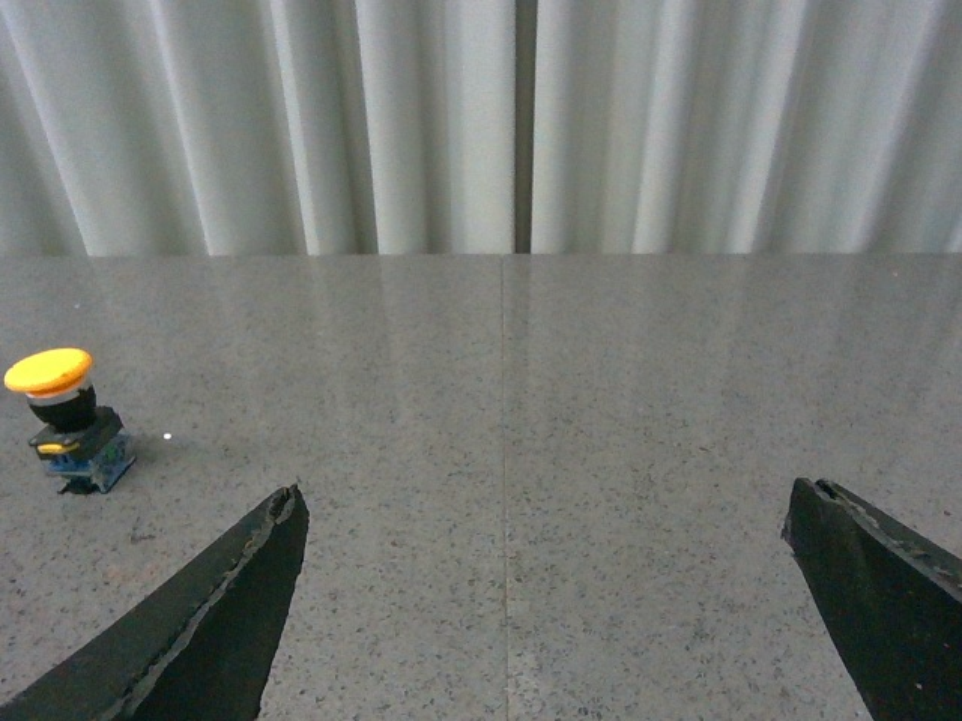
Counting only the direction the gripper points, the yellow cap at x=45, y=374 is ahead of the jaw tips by 191 millimeters.
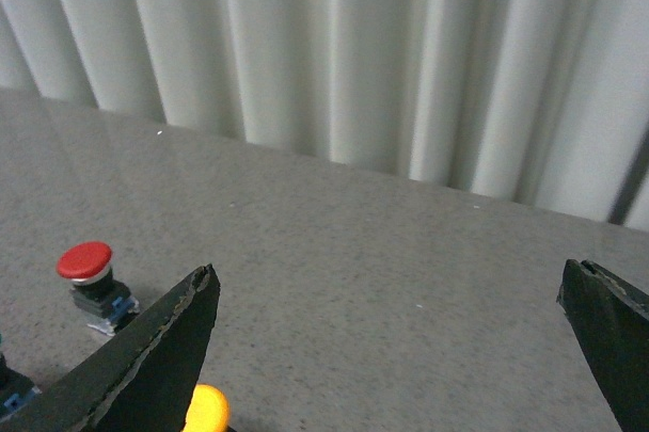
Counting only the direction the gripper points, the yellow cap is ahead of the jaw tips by 62 millimeters.
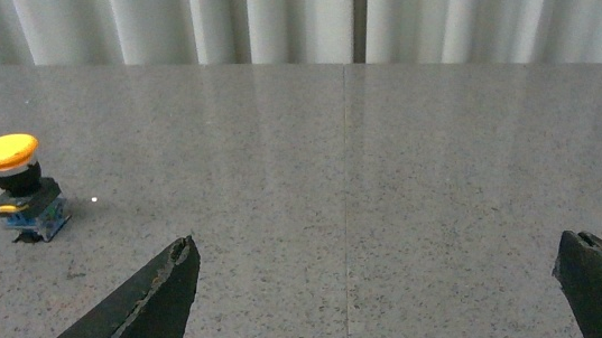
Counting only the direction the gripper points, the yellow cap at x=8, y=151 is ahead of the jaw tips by 193 millimeters.
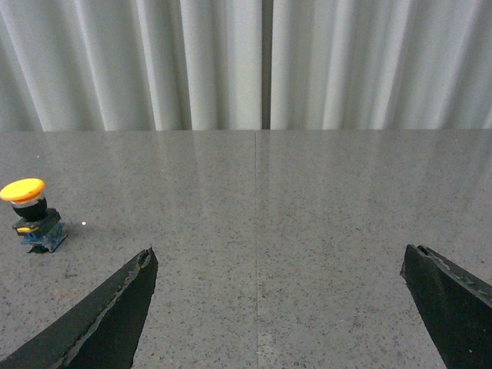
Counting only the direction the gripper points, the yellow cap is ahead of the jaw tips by 193 millimeters.
